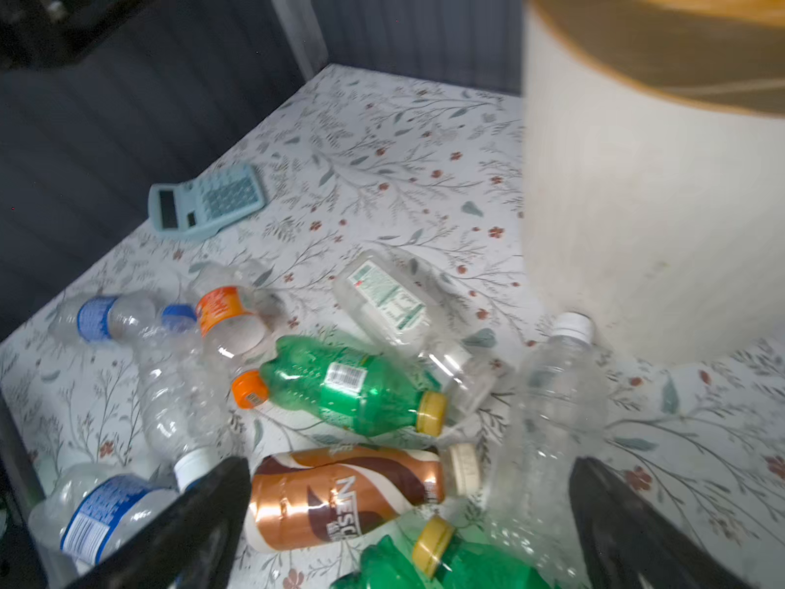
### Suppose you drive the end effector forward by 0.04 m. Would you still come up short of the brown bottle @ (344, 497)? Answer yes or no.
Yes

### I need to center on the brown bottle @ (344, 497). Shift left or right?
left

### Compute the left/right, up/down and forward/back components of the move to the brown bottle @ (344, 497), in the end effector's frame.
0.042 m left, then 0.127 m down, then 0.075 m forward

